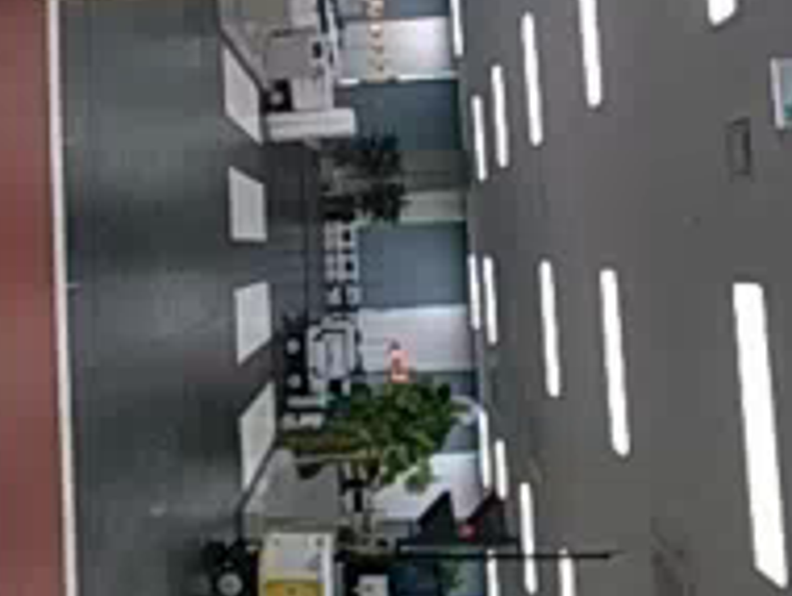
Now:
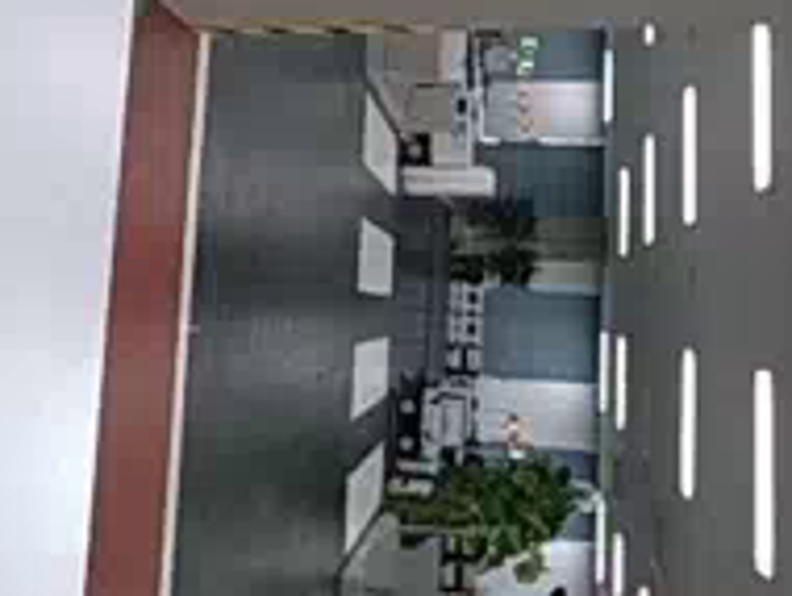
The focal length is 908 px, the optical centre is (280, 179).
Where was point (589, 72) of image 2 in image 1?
[438, 8]
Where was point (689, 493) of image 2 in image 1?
[556, 393]
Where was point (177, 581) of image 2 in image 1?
[80, 531]
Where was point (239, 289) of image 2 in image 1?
[113, 249]
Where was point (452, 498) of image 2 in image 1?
[342, 426]
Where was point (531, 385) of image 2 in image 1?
[409, 313]
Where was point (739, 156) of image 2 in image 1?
[574, 76]
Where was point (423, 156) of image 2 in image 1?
[284, 102]
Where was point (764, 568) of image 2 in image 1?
[621, 449]
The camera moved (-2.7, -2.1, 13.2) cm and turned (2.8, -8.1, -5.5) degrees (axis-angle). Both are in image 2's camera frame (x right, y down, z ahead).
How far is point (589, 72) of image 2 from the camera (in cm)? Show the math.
Match in image 1: (438, 8)
Lens distortion: small
Without the rotation = (438, 8) rotated by (-2.8, 8.1, 5.5) degrees = (587, 71)
Parallax in x = 587 - 589 = -2 px, too small to triangulate
Estimated depth ~ 1231.7 cm
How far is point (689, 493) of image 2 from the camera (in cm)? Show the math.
Match in image 1: (556, 393)
Lens distortion: small
Without the rotation = (556, 393) rotated by (-2.8, 8.1, 5.5) degrees = (682, 487)
Parallax in x = 682 - 689 = -7 px, too small to triangulate
Estimated depth ~ 784.4 cm
